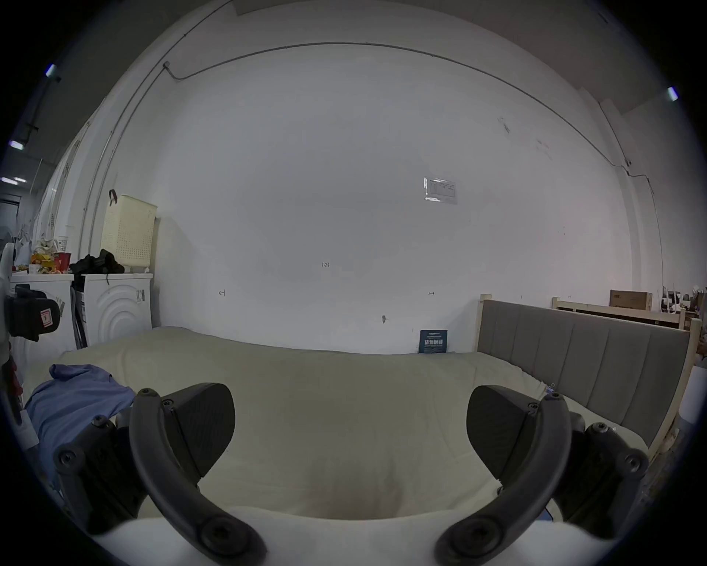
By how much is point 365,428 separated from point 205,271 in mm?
1254

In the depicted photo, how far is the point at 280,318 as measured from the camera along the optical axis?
3.682 ft

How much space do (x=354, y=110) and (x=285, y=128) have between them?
48.5 centimetres

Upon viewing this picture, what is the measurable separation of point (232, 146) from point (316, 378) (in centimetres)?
154.7

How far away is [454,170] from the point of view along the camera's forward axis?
1143 mm

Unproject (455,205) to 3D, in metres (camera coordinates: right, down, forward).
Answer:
(0.631, -0.486, 1.148)

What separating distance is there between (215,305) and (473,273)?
160.8 centimetres

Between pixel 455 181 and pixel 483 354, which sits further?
pixel 455 181

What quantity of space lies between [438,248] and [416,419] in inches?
36.97

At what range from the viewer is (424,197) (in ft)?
3.749

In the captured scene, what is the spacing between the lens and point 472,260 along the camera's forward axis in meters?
1.152

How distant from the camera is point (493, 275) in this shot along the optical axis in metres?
1.154

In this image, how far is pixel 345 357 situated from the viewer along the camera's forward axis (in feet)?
3.173

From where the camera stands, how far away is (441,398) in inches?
22.85

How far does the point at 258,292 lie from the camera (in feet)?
3.676

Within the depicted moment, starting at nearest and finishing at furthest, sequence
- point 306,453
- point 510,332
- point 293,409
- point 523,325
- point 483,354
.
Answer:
1. point 306,453
2. point 293,409
3. point 523,325
4. point 510,332
5. point 483,354

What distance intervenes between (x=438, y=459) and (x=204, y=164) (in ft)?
6.316

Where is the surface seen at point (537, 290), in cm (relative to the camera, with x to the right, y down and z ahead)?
(136.2, 5.5, 116.4)

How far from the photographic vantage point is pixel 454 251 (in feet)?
3.771

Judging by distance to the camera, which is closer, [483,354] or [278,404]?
[278,404]

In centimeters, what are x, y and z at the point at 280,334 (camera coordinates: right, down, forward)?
(-41.8, 28.9, 112.1)

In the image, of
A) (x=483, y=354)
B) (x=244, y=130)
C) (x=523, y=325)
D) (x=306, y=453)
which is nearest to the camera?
(x=306, y=453)

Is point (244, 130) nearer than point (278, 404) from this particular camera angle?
No
